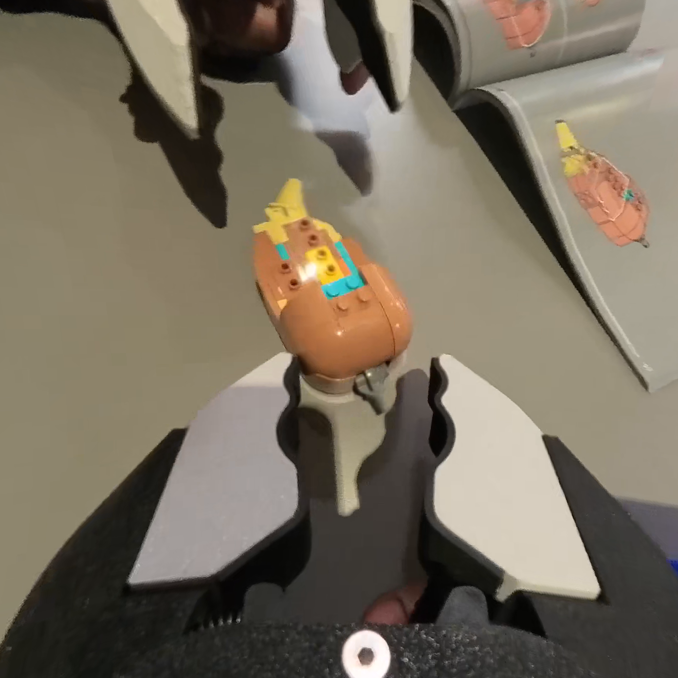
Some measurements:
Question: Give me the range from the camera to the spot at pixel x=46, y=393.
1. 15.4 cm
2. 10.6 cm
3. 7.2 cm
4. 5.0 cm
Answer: 1

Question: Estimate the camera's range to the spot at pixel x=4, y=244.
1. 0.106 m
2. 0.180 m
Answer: 2

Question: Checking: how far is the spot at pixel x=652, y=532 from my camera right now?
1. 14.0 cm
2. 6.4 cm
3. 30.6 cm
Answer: 1

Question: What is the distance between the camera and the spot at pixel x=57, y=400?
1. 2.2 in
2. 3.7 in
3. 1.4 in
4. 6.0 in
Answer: 4

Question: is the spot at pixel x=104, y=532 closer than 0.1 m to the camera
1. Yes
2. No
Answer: 1

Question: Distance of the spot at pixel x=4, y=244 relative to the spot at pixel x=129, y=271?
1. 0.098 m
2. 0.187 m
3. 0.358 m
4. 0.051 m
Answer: 4

